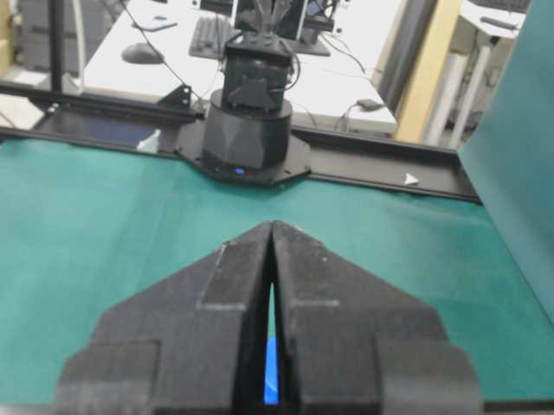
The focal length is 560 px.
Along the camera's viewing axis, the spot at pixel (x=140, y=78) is 104.2 centimetres out.
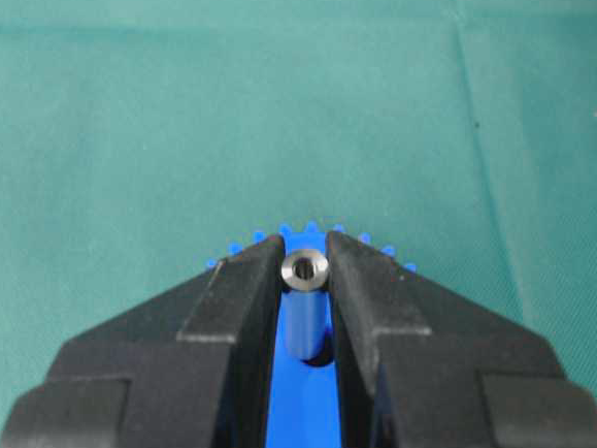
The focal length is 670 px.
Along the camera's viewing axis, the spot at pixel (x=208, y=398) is 7.6 centimetres out.
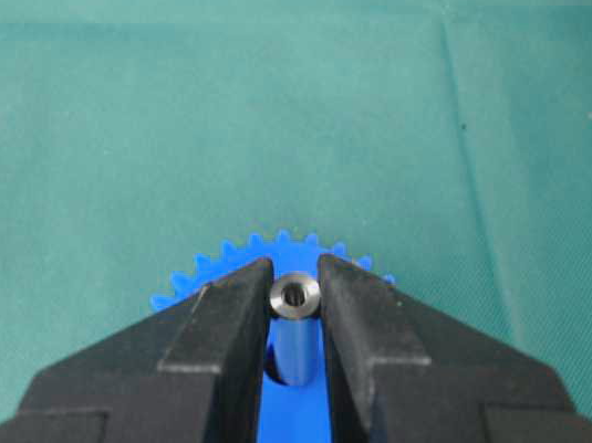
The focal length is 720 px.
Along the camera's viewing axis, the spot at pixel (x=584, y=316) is 21.0 centimetres out.
